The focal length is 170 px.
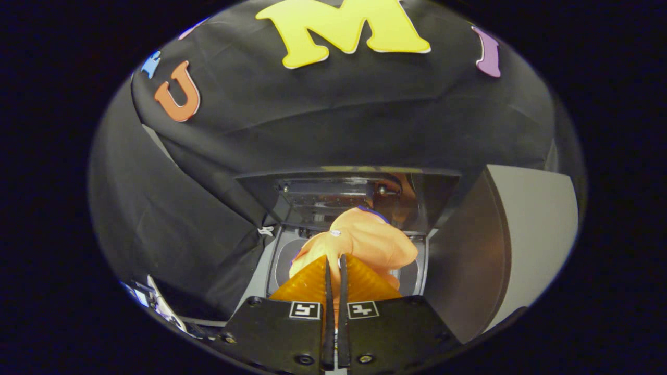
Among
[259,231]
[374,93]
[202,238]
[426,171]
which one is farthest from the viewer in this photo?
[259,231]

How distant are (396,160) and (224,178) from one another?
0.895 m

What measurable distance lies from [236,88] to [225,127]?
0.677ft

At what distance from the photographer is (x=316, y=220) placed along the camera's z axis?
0.347 m

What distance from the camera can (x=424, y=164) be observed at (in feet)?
1.858

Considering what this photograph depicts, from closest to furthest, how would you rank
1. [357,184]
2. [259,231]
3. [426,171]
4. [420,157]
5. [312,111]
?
1. [426,171]
2. [357,184]
3. [312,111]
4. [420,157]
5. [259,231]

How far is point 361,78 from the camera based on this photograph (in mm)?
333

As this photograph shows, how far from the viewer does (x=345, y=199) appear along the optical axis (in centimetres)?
24.5

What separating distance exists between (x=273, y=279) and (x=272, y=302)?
374 mm

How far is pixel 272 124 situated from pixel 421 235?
56.0 centimetres

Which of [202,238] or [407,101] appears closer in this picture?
[407,101]

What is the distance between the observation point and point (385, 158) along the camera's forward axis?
1.861 ft

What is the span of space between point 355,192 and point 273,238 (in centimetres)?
116.5

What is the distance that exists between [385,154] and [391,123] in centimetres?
13.7

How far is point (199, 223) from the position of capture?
2.399ft

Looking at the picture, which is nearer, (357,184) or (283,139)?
(357,184)

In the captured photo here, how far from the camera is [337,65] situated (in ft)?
0.988

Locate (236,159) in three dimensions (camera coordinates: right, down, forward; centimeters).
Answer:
(-46.1, -15.9, 65.1)

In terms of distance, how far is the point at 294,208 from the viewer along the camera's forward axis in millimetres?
311

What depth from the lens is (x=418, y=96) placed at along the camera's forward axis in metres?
0.359

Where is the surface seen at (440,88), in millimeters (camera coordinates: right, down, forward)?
(286, -327, 316)

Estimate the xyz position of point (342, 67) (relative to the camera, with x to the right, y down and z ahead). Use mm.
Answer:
(9, -346, 306)
